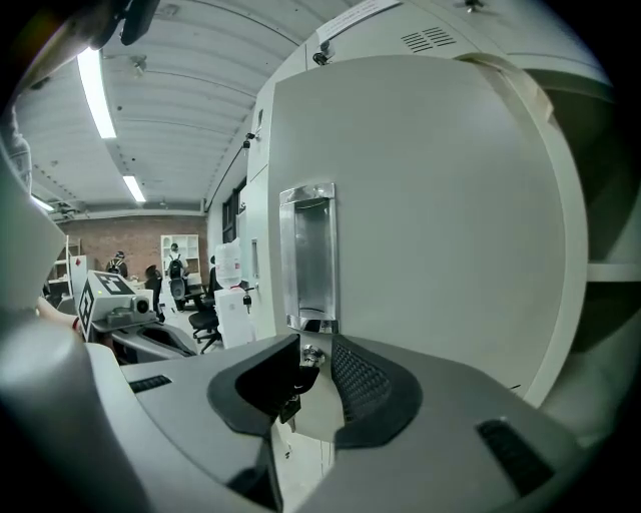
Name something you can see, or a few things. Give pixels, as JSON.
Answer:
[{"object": "lock", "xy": [305, 355]}]

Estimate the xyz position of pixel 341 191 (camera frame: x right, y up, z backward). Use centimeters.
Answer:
(1.7, 5.2, -10.8)

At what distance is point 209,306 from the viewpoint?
181.1cm

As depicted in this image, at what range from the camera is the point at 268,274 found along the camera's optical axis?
34.1 centimetres

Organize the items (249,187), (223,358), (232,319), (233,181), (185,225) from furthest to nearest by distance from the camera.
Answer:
(185,225)
(233,181)
(232,319)
(249,187)
(223,358)

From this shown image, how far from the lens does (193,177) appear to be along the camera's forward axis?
2.379 meters

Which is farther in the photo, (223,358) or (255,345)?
(255,345)

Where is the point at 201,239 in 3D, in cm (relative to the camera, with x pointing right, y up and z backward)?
(-320.6, 56.7, -356.8)

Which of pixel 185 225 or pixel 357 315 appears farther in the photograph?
pixel 185 225

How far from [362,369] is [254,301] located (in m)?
0.409

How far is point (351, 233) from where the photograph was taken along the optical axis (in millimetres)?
107

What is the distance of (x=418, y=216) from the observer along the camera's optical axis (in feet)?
0.270

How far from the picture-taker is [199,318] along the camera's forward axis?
1.596m

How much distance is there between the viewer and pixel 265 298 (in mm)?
364

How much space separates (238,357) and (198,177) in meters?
3.838

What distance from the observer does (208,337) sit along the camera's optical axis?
1677mm

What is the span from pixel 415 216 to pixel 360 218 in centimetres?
3.7

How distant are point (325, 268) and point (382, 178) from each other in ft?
0.253
